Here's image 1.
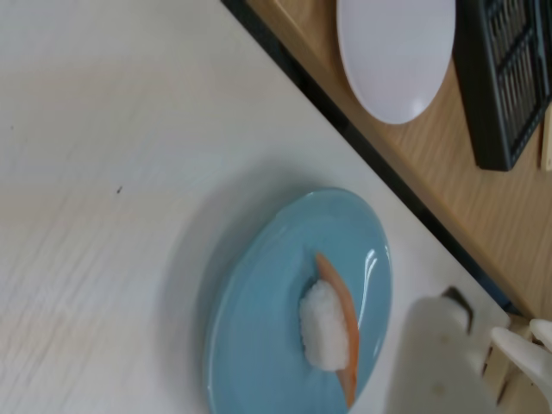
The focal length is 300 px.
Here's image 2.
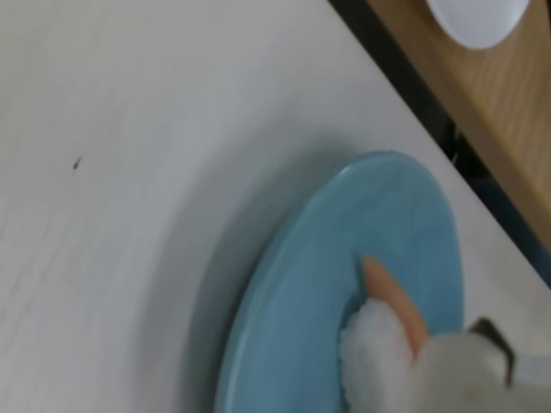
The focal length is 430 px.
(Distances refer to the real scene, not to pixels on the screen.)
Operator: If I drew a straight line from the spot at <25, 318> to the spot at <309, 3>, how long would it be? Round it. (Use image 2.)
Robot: Just about 0.25 m.
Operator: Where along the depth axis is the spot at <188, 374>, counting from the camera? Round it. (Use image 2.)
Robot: It's 0.25 m away.
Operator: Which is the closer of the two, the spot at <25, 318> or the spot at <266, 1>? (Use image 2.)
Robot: The spot at <25, 318>, it seems.
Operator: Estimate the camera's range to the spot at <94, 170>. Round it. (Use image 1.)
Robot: Somewhere near 0.16 m.
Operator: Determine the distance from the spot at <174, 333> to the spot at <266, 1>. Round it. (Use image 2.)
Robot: 0.20 m
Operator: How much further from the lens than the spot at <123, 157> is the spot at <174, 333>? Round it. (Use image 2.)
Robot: My estimate is 0.03 m.
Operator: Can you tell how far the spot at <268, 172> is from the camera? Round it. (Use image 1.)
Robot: Roughly 0.23 m.
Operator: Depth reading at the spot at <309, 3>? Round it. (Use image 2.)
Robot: 0.29 m from the camera.
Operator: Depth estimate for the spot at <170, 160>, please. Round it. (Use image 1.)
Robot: Close to 0.19 m.
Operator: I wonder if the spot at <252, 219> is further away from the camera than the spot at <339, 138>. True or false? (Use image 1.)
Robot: False.
